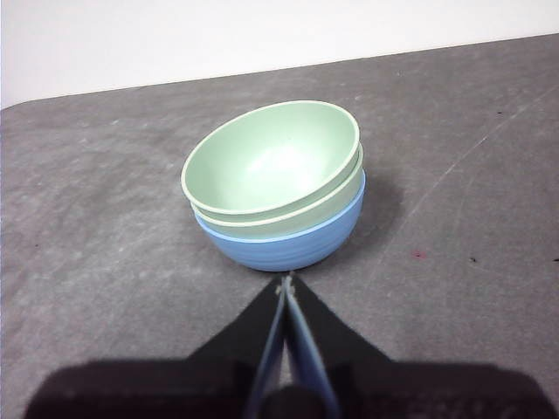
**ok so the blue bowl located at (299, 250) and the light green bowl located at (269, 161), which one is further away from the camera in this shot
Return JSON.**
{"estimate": "light green bowl"}

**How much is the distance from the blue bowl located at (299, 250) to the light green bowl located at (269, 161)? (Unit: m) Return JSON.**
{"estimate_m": 0.128}

